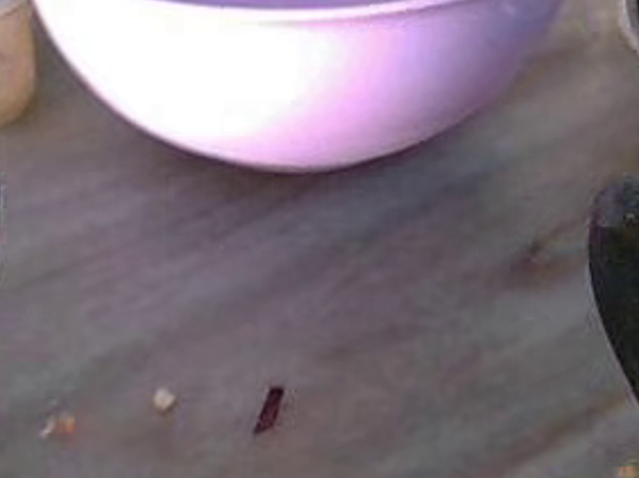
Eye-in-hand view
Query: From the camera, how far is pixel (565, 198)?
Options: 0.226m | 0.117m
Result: 0.226m
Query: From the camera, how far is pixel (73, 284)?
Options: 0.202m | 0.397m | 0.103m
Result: 0.202m
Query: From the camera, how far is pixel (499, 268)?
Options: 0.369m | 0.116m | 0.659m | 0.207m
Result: 0.207m
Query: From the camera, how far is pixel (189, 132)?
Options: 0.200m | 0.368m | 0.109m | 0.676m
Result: 0.200m
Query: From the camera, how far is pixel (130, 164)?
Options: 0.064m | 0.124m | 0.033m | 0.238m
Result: 0.238m
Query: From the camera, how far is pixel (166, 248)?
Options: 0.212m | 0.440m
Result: 0.212m
